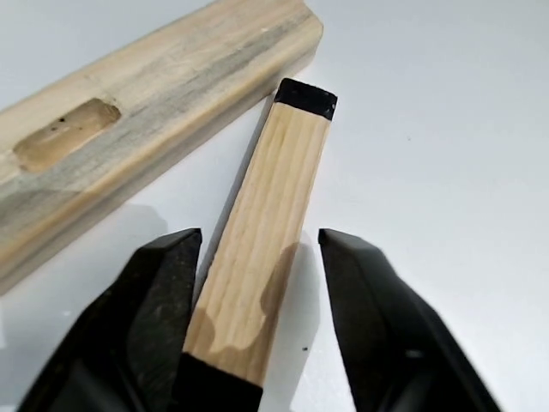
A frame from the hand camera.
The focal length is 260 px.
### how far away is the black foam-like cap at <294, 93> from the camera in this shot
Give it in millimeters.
About 125 millimeters.

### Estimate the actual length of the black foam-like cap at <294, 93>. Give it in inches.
About 1 inch.

